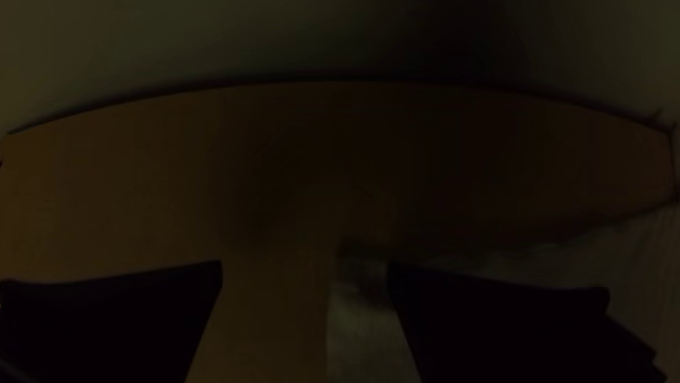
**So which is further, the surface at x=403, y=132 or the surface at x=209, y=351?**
surface at x=403, y=132

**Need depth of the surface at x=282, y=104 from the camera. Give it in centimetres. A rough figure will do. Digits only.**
16

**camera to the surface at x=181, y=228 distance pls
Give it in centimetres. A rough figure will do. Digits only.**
13

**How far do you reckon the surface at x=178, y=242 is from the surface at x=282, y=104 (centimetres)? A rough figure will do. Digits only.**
9

